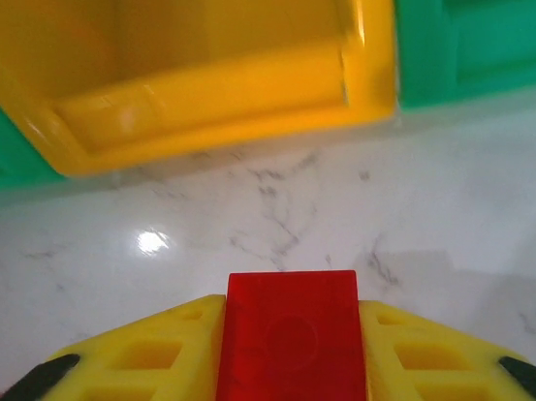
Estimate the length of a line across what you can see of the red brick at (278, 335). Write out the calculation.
Real size ≈ 2.6 cm
Opposite edges: (223, 335), (361, 335)
Size in the image = 361 - 223 = 138 px
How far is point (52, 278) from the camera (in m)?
0.17
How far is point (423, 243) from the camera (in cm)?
14.3
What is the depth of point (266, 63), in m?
0.12
